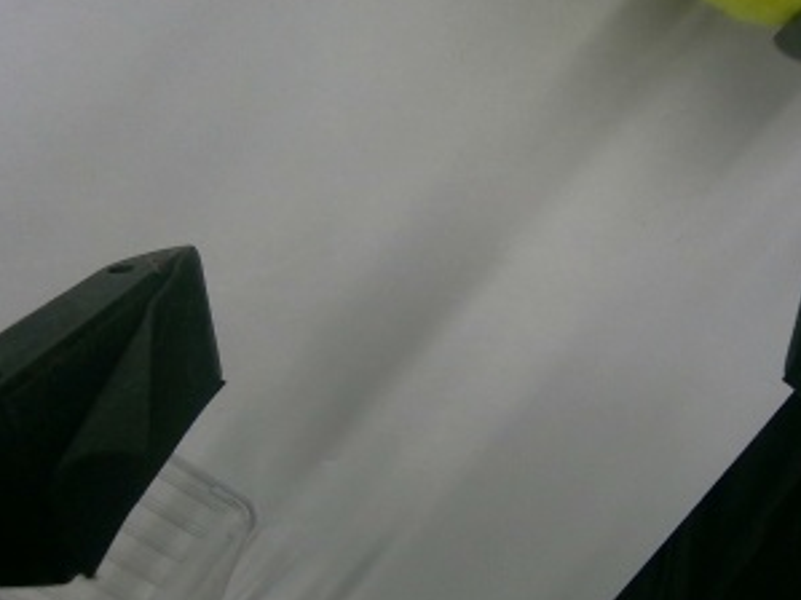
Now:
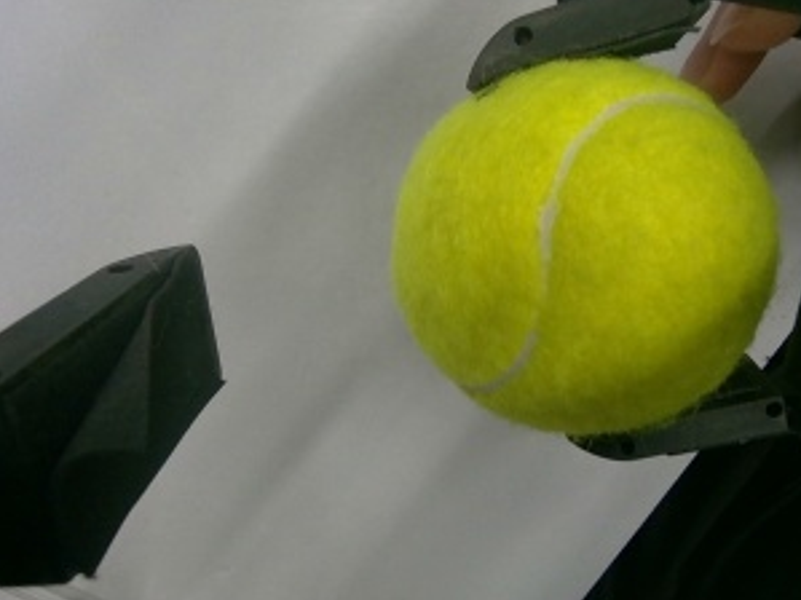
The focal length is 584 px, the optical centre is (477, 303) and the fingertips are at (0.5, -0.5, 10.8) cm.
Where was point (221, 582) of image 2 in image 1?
[328, 474]
